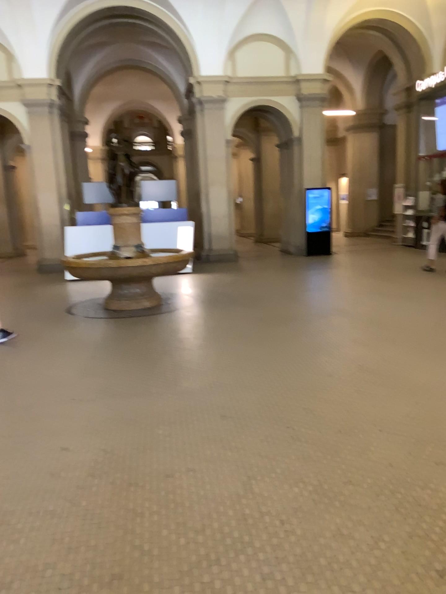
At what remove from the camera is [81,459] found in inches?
114

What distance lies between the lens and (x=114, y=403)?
3.71m

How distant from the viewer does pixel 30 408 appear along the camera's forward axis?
12.1 ft

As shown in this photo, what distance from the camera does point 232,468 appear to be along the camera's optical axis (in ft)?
8.95

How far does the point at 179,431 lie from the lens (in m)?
3.21

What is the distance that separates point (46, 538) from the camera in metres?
2.22

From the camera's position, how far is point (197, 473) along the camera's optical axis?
2.69 meters

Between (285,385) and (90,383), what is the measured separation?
1.64 metres

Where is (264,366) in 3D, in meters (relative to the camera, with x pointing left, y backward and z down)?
(-0.36, -4.39, 0.64)

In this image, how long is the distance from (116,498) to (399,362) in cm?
278

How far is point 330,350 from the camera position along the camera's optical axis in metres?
4.72

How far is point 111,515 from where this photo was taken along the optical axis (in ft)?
7.75

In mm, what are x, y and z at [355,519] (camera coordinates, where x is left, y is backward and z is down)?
(-597, -2240, 1020)

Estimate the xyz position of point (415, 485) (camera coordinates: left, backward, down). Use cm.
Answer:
(-97, -248, 96)

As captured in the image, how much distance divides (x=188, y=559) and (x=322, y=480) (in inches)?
33.5

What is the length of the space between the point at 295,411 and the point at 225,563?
1.55 meters

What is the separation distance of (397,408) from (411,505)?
113cm
